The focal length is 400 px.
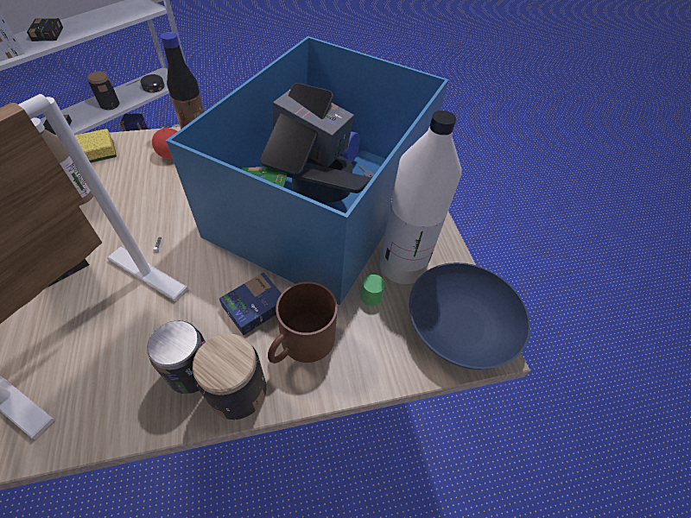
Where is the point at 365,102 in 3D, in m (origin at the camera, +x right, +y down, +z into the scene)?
(0.043, -0.331, 0.848)

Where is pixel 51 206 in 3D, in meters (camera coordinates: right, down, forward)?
(-0.354, -0.063, 0.484)

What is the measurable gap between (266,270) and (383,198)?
24.7 cm

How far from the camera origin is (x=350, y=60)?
0.80 m

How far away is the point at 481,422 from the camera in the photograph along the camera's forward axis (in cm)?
144.4

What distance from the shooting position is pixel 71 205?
50.7 centimetres

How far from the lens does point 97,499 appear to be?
48.88 inches

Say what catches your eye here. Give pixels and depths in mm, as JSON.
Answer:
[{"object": "bowl", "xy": [469, 316], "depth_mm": 685}, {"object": "bottle", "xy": [421, 201], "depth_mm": 561}, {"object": "jar", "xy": [175, 354], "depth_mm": 515}]

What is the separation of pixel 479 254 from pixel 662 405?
89.3 centimetres

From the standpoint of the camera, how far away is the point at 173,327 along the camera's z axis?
1.762ft

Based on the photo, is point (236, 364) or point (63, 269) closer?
point (236, 364)

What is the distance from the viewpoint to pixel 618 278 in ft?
6.15

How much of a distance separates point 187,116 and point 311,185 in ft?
1.18

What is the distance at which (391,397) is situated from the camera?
59.9 centimetres

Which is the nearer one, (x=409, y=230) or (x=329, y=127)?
(x=409, y=230)

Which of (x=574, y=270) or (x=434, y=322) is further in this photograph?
(x=574, y=270)

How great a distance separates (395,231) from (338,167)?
0.712ft

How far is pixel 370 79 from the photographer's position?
806 mm
